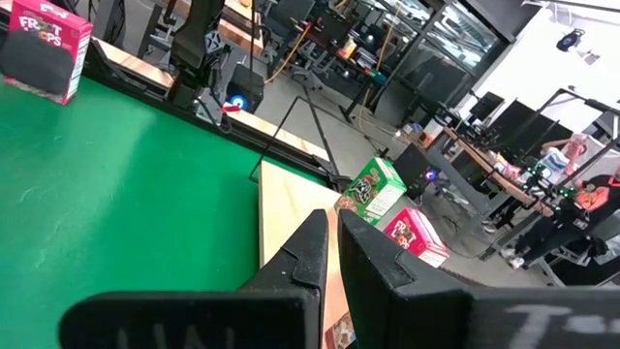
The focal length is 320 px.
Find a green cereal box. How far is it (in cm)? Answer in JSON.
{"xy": [373, 193], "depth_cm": 49.9}
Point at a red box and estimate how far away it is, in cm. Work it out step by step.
Position in the image: (410, 229)
Opposite edges: (396, 216), (442, 262)
Size in pixels = √((442 - 396)² + (262 - 216)²) = 65 px
Actual size ≈ 8.2 cm
Distance = focal length · actual size / size in pixels = 320 · 8.2 / 65 = 40.4 cm
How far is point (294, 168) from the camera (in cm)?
70.1
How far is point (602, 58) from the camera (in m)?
3.63
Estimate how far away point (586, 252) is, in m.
3.25
